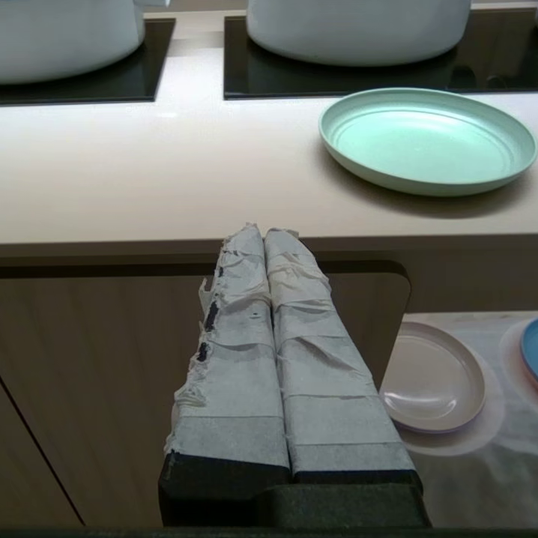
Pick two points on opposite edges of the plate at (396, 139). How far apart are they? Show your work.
Physical span: about 19.1 cm
Edge pixels: (319, 133), (537, 152)
Span in pixels = sqrt((537 - 319)^2 + (152 - 133)^2) = 219 px
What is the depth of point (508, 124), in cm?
47.3
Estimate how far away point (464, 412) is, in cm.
71.4
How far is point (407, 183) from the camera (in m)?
0.404
